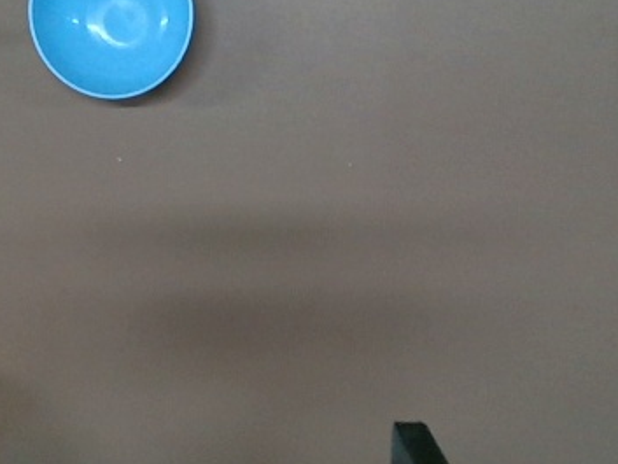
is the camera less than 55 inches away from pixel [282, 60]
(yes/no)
Yes
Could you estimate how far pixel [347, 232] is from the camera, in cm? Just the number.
61.6
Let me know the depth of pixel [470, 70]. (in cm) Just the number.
58.4
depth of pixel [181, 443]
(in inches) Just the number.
26.1
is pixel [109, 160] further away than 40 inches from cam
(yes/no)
No
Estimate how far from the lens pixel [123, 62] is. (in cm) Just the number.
56.1
